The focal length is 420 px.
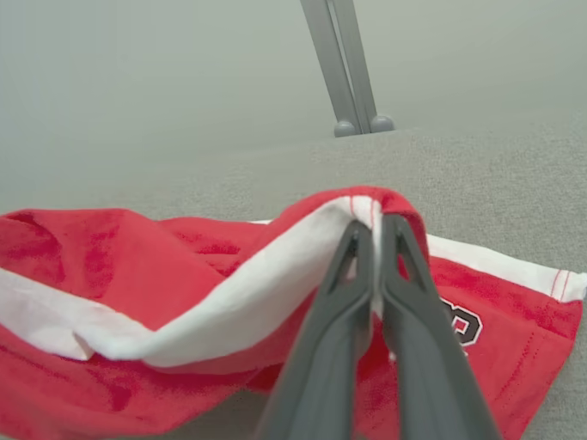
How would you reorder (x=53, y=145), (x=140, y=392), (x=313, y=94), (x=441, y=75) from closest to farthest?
(x=140, y=392) < (x=441, y=75) < (x=313, y=94) < (x=53, y=145)

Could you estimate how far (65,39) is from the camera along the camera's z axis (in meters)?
0.796

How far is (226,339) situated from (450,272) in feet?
0.485

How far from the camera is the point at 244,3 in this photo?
2.164 ft

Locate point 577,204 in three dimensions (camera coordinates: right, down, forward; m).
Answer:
(0.196, -0.010, 0.267)

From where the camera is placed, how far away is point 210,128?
33.18 inches

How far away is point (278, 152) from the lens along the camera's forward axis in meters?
0.466

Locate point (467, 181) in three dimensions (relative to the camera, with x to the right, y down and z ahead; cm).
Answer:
(13.9, -3.0, 32.2)

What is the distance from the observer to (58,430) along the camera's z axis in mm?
176

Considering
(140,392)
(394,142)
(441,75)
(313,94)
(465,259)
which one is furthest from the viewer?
(313,94)

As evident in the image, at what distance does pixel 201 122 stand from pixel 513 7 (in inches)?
22.62

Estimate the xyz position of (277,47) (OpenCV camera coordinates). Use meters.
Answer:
(-0.026, -0.282, 0.694)

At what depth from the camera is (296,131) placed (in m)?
0.792

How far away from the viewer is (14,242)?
21.7cm

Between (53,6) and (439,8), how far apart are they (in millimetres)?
640

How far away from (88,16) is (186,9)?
0.183 meters

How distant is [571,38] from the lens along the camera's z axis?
54.8 centimetres

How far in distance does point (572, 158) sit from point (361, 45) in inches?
17.02

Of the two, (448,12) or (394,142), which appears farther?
(448,12)

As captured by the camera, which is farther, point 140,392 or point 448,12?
point 448,12

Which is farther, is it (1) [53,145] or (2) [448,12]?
(1) [53,145]

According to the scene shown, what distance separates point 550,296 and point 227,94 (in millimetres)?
676

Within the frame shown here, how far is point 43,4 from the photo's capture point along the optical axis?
75.9cm
